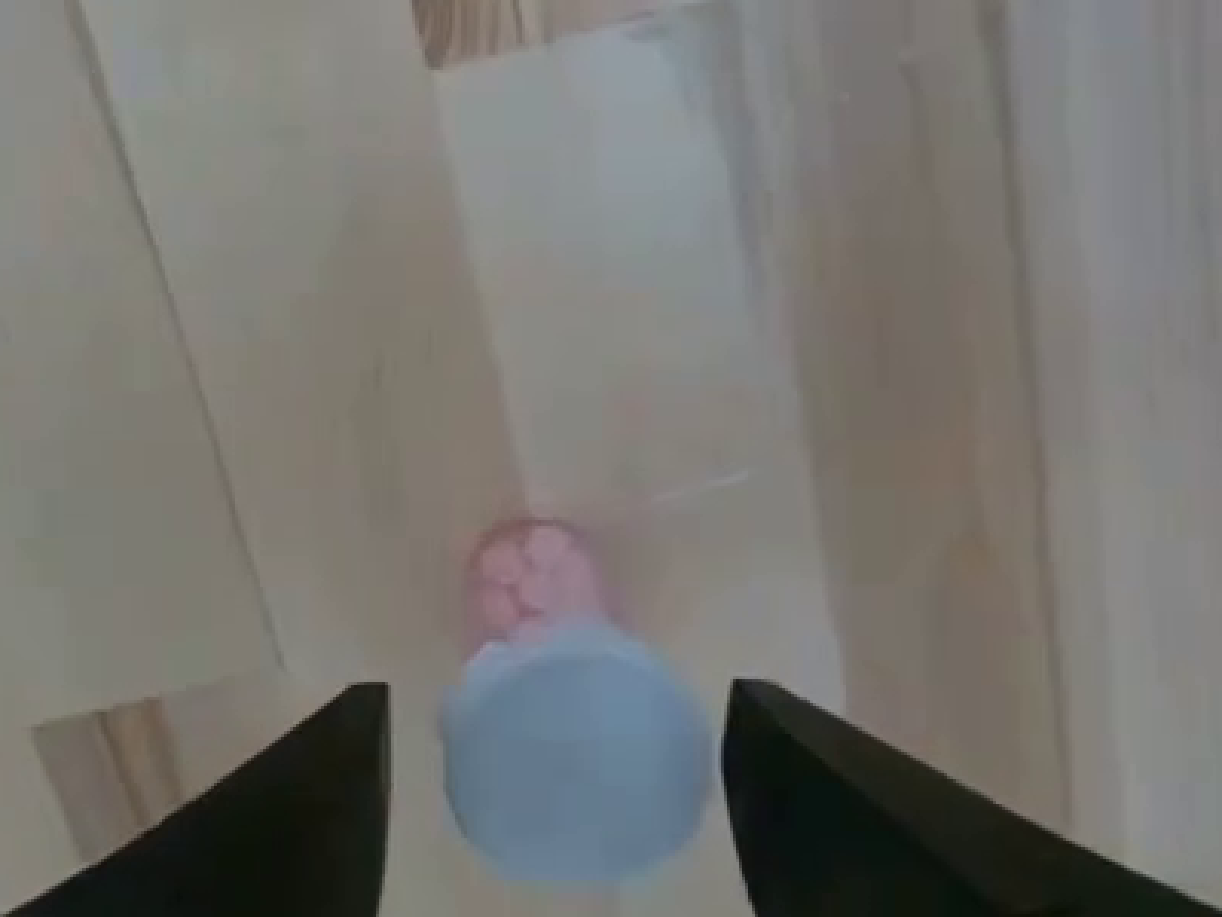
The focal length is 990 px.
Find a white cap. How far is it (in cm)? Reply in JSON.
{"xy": [578, 753], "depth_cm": 9.8}
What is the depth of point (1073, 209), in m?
0.14
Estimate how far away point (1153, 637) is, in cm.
16.2
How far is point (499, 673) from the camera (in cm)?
9.7
